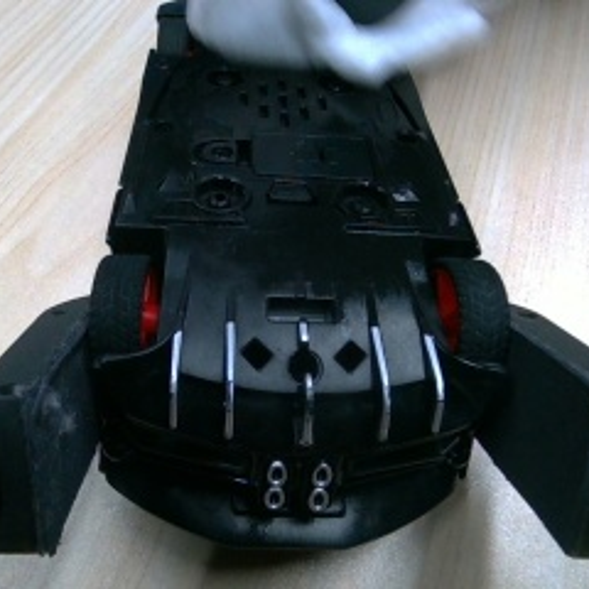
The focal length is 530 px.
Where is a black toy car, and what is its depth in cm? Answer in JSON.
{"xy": [300, 307], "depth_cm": 7.8}
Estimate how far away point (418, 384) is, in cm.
7.2
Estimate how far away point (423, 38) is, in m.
0.121
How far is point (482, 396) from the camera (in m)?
0.077
